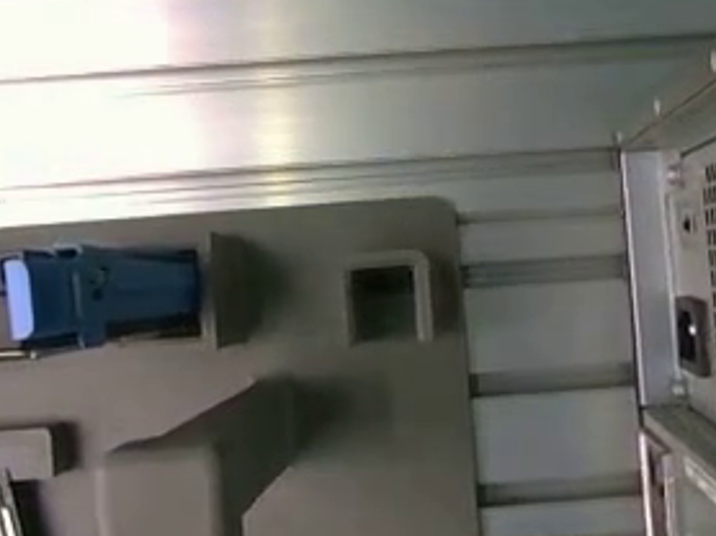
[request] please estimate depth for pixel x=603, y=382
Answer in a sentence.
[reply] The distance between the lens and pixel x=603, y=382 is 0.367 m.
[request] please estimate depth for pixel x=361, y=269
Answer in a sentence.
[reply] The distance between the lens and pixel x=361, y=269 is 0.332 m.
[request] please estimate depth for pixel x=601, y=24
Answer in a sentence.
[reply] The distance between the lens and pixel x=601, y=24 is 0.366 m.
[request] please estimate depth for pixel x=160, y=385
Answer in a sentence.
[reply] The distance between the lens and pixel x=160, y=385 is 0.376 m.
